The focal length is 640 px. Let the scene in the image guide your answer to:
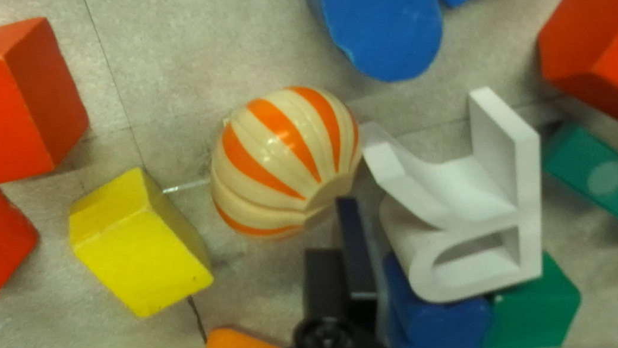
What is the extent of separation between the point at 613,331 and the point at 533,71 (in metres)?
0.166

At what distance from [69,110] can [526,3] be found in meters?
0.164

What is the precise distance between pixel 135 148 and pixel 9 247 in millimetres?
59

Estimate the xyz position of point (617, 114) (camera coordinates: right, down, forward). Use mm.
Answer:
(112, -21, 238)

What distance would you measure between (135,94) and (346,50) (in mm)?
81

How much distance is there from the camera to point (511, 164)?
22.3cm

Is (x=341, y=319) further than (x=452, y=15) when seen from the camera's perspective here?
No

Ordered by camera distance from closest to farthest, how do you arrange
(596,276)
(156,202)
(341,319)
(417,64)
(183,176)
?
(341,319), (417,64), (156,202), (183,176), (596,276)

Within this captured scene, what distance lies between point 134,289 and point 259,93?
0.273ft

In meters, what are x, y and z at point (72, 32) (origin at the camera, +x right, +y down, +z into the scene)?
(-0.078, -0.046, 0.208)

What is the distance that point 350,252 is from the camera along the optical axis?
123 millimetres

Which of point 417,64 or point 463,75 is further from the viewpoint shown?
point 463,75

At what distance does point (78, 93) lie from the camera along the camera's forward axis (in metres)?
0.218

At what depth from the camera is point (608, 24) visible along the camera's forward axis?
211mm

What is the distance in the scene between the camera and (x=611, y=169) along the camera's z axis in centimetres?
24.7

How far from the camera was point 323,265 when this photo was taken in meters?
0.133

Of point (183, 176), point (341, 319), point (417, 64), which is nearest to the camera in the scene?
point (341, 319)

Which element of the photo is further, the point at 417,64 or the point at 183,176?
the point at 183,176

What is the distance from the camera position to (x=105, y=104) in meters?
0.223

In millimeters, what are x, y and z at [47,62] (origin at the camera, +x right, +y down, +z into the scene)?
(-83, -35, 201)

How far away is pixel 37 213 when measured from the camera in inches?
9.40

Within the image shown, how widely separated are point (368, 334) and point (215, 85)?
141 mm

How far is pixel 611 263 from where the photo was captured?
1.018ft
